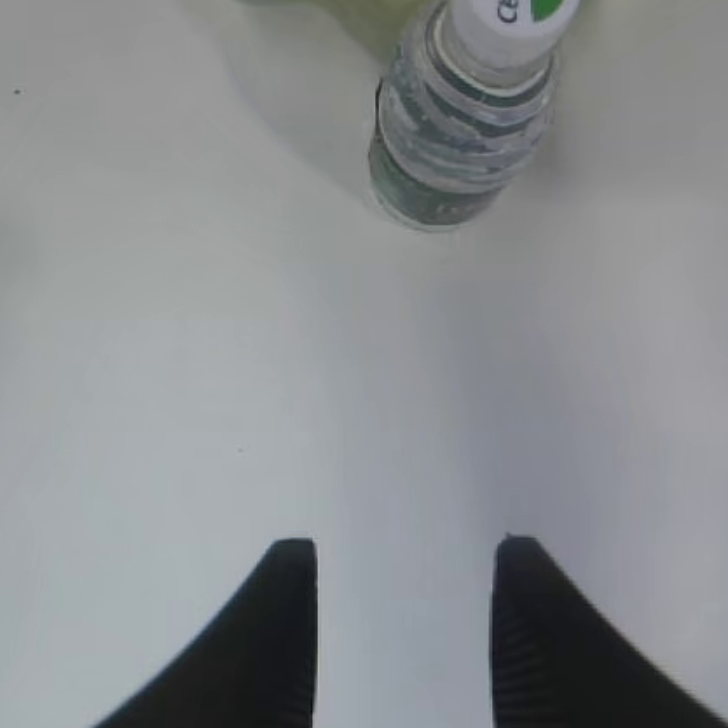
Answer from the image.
(1) Calculate the tool-frame translation, excluding approach, that aligns the gripper with the bottle @ 463,117. Use inches. Round it.
Solution: 1 inch to the right and 2 inches up
(2) Tell me how much farther the gripper must advance to line up with the bottle @ 463,117. Use inches. Round it.
Solution: 7 inches
